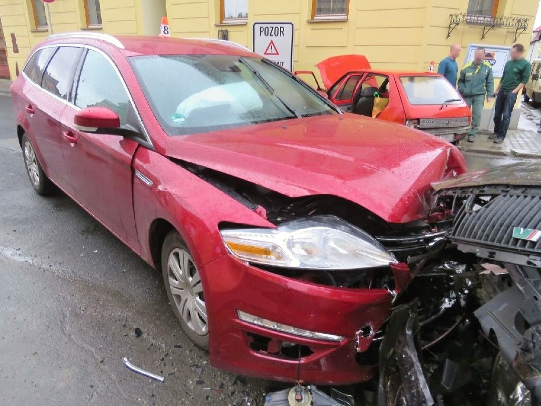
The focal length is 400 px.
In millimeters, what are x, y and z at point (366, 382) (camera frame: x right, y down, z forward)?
(498, 931, 2055)

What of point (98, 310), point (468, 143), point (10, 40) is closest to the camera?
point (98, 310)

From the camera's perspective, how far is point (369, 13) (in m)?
9.43

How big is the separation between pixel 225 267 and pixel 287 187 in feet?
1.55

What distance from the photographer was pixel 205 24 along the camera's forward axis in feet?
37.8

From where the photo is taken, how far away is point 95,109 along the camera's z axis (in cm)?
247

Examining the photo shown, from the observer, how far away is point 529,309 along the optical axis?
1324 mm

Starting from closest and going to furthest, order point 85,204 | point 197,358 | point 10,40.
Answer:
point 197,358, point 85,204, point 10,40

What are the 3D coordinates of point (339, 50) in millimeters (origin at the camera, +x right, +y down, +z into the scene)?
(1762, -3882, 10073)

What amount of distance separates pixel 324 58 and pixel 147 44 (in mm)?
7904

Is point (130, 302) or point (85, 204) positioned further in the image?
point (85, 204)

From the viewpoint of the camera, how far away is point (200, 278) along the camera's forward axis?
200cm

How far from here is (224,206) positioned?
6.31 feet

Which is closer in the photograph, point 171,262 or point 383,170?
point 383,170

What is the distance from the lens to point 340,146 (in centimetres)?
229

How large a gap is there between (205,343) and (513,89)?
9190mm

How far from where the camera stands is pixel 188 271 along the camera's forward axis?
228 cm

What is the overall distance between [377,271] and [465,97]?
27.7 ft

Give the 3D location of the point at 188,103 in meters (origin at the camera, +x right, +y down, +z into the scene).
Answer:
(-0.54, -0.66, 2.65)

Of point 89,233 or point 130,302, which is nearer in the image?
point 130,302

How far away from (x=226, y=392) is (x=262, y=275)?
838mm

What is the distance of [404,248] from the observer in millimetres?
1823

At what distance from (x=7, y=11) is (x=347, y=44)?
15.3 metres
